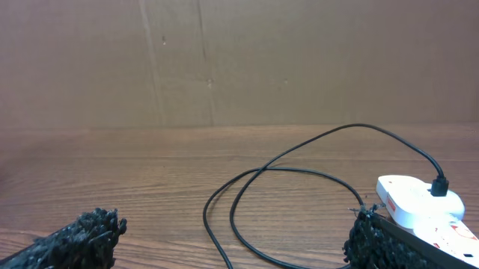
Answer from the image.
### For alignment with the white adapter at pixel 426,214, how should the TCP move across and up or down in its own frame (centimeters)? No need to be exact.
Go 21 cm right and 12 cm down.

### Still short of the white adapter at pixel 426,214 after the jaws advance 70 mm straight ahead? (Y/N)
Y

